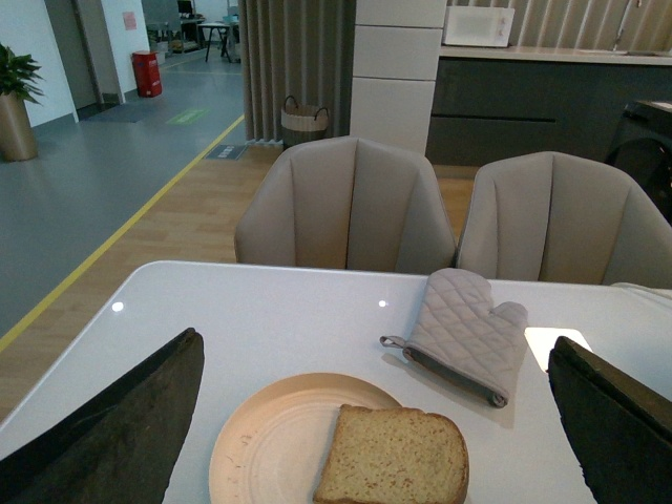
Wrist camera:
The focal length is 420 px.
Input: am i right that the surface at (345, 191) is further from camera than the bread located at (394, 457)
Output: Yes.
Input: Which is the more distant of the surface at (169, 306) and the surface at (607, 272)?
Output: surface at (607, 272)
Input: The surface at (592, 256) is less than 1800 mm from camera, true?
Output: Yes.
Input: How far from the camera would you say the surface at (628, 181) is? Answer in mm. Leave out the unit.
Output: 874
